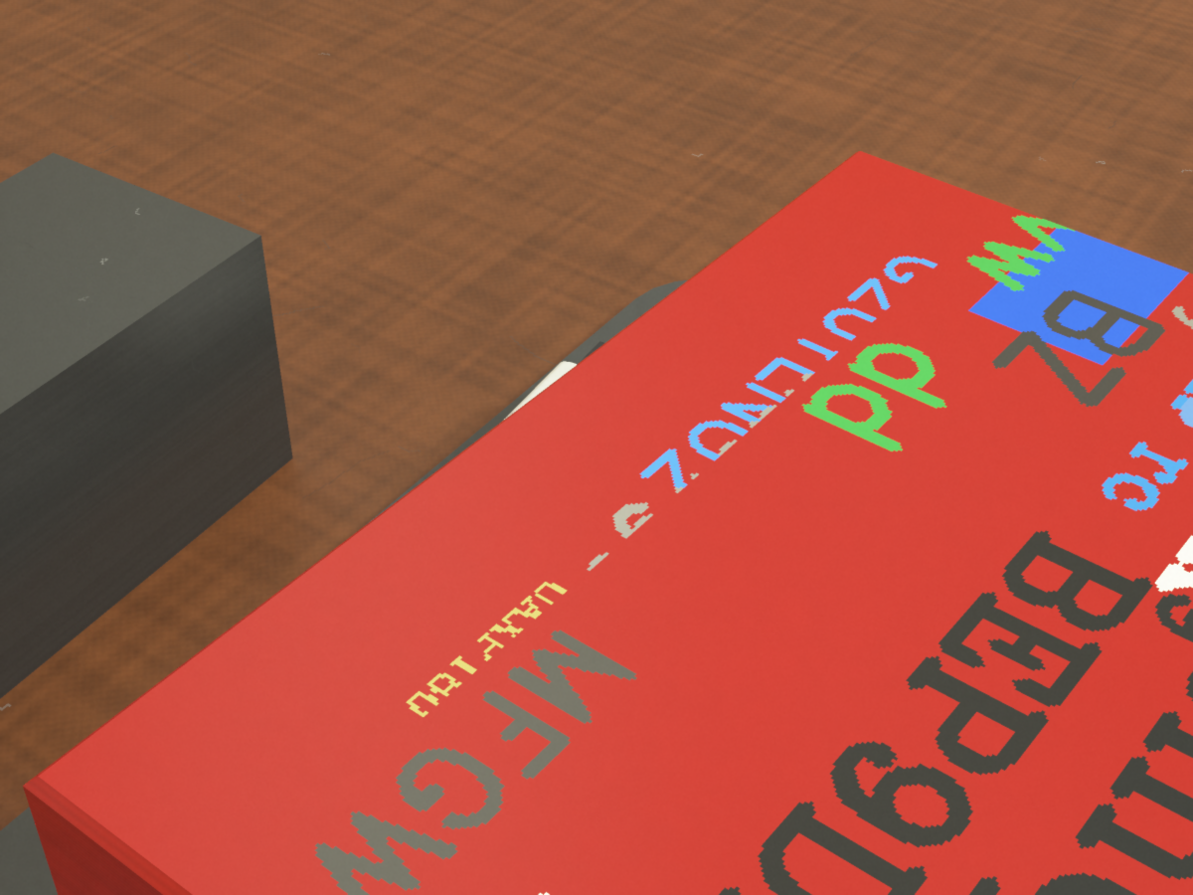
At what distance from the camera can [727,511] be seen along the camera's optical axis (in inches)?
5.18

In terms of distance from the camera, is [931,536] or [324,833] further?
[931,536]

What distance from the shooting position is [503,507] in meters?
0.13

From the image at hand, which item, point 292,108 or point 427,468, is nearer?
point 427,468

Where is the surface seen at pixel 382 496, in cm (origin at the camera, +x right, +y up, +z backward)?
(-3.3, -0.8, -26.7)

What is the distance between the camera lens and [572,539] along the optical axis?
0.424 feet

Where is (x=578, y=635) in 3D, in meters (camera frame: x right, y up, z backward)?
(-0.001, -0.013, -0.122)

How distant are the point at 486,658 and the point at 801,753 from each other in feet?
0.07

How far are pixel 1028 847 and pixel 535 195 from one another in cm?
24.1

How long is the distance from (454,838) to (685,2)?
317mm

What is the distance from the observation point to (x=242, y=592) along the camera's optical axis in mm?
251

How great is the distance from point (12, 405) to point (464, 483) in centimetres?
10.5

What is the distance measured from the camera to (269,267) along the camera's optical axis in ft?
1.03

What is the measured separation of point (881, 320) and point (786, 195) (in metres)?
0.19

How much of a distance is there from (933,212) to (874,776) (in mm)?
69

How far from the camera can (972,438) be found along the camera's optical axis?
13.8 centimetres

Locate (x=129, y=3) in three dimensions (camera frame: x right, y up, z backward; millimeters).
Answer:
(-106, 101, -397)

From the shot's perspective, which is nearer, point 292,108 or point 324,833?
point 324,833

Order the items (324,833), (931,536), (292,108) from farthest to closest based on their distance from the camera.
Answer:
1. (292,108)
2. (931,536)
3. (324,833)

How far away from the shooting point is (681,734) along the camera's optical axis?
11.5 centimetres

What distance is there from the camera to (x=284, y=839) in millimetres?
108

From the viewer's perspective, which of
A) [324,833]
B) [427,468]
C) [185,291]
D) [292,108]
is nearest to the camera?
[324,833]

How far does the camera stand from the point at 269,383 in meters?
0.26
